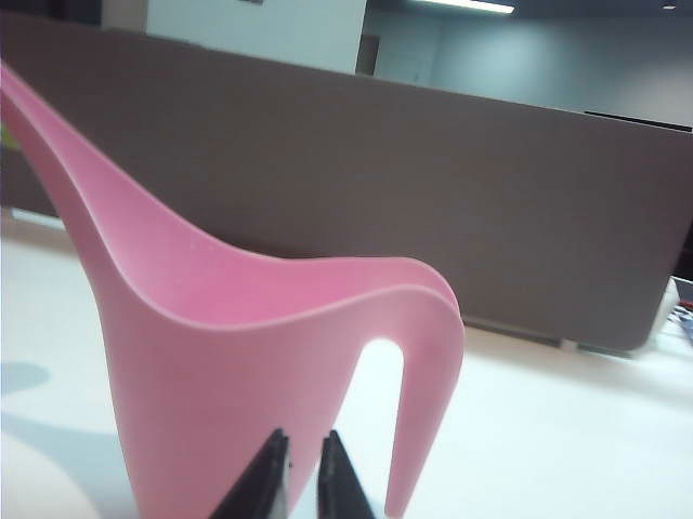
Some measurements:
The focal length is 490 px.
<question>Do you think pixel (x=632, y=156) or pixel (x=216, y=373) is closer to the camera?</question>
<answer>pixel (x=216, y=373)</answer>
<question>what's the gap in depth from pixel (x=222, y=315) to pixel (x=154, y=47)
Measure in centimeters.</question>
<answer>40 centimetres</answer>
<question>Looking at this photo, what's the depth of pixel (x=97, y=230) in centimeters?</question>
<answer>26 centimetres</answer>
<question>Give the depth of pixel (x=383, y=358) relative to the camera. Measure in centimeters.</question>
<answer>64 centimetres</answer>
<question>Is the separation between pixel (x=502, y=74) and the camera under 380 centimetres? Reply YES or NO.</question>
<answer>NO</answer>
